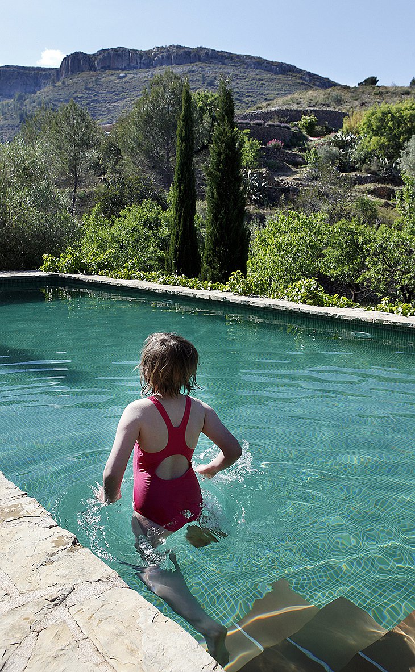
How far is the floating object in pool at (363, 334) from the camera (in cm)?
745.7
